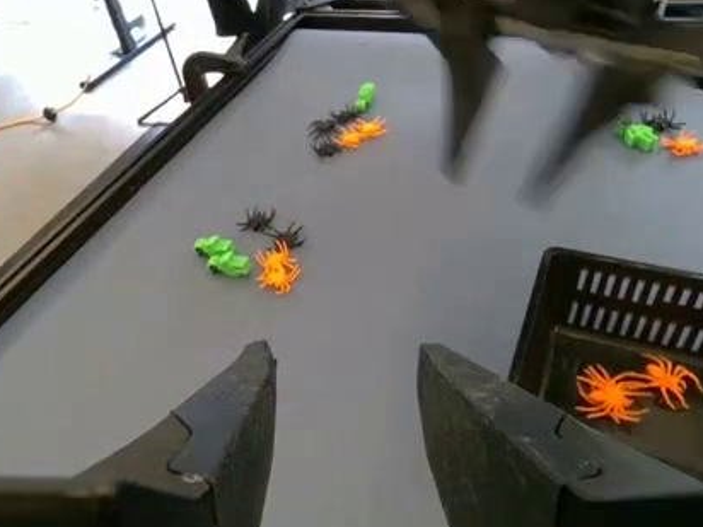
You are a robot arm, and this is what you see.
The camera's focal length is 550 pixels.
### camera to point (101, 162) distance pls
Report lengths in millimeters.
2195 mm

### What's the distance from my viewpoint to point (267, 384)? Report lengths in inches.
3.4 in

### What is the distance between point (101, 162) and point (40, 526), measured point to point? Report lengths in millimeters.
2429 mm

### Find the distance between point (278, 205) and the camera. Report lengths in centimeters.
46.4 cm

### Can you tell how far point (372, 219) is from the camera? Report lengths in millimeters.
440 mm

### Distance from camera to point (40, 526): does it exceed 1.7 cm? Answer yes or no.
yes

